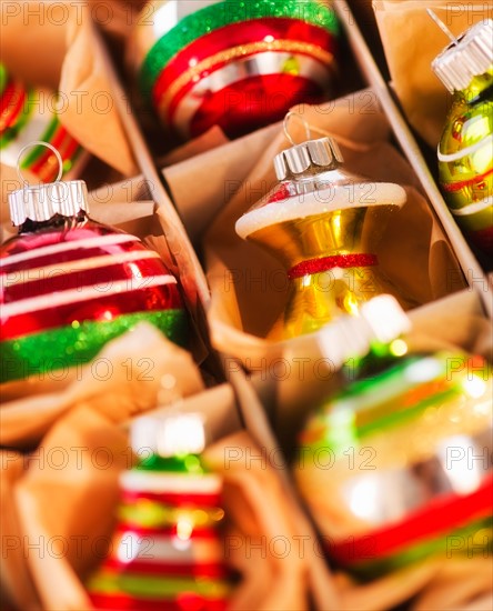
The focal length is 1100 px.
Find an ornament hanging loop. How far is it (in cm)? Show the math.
Position in the image: (39, 144)
Edge pixels: (17, 162), (61, 158)
Size in the image = sqrt((61 - 17)^2 + (162 - 158)^2) = 44 px
Real size: about 1.3 cm
Depth = focal length * real size / size in the image = 1100 * 1.3 / 44 = 32.5 cm
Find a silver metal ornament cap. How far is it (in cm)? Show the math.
Position in the image: (47, 196)
Edge pixels: (9, 202), (87, 189)
Size in the image = sqrt((87 - 9)^2 + (202 - 189)^2) = 79 px
Real size: about 2.1 cm
Depth = focal length * real size / size in the image = 1100 * 2.1 / 79 = 29.2 cm
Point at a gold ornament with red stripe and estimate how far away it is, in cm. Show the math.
Position in the image: (322, 234)
Edge pixels: (307, 126), (324, 323)
Size in the image = sqrt((324 - 307)^2 + (323 - 126)^2) = 198 px
Real size: about 5.2 cm
Depth = focal length * real size / size in the image = 1100 * 5.2 / 198 = 28.9 cm
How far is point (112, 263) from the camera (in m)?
0.278
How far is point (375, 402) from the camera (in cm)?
24.8
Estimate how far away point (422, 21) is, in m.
0.320
